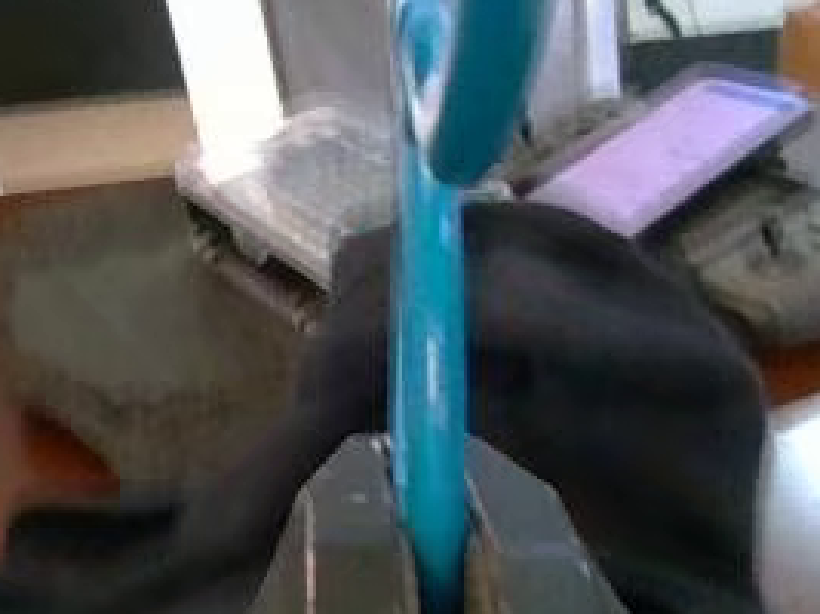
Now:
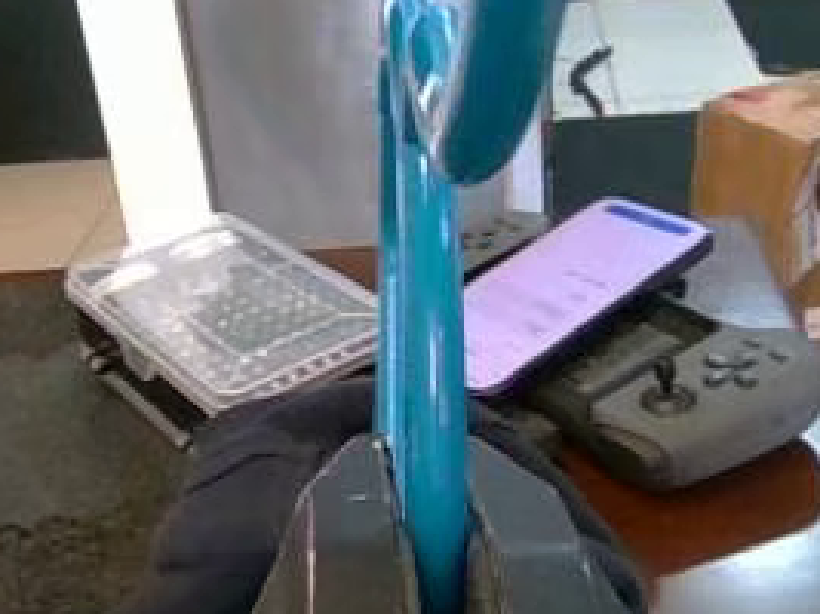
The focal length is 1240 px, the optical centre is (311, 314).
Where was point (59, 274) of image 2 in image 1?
[159, 178]
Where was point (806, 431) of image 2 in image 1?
out of view
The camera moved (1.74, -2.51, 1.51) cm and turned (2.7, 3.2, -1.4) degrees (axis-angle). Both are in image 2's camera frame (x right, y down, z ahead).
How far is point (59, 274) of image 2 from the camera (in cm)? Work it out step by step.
In image 1: (159, 178)
Lens distortion: small
Corrected for the turn = (159, 178) rotated by (-2.7, -3.2, 1.4) degrees = (92, 231)
Disparity in y = 231 − 274 = -43 px
Pixels from centre = 231 − 314 = -83 px
Depth = (focal length × move down − pixels from centre × move ahead) ÷ disparity = (1240 × (-2.51) − (-83) × 1.51) ÷ (-43) = (-3112.4 − (-125.33)) ÷ (-43) = -2987.07 ÷ (-43) = 69.5 cm
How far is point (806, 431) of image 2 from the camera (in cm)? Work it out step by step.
In image 1: out of view, so can't triangulate
Estimated depth ≈ 49.3 cm
